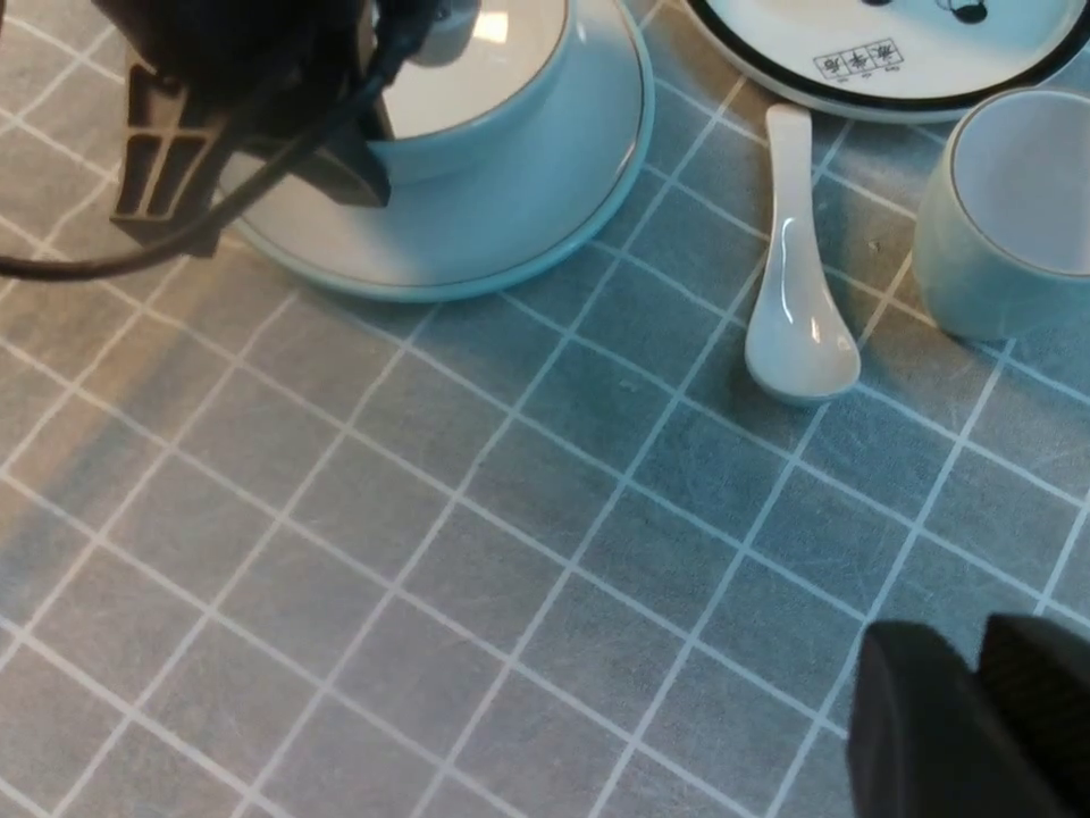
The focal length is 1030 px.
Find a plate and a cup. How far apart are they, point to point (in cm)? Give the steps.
Plate: at (883, 60), depth ≈ 43.5 cm
Cup: at (1045, 214), depth ≈ 34.5 cm
Difference in the image plane ≈ 8.8 cm
Depth difference = 43.5 - 34.5 = 9.0 cm
Straight-line distance = √(difference in the image plane² + depth difference²) = √(8.8² + 9.0²) = 12.6 cm
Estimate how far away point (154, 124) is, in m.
0.287
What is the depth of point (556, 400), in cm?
38.3
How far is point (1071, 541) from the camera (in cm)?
36.9
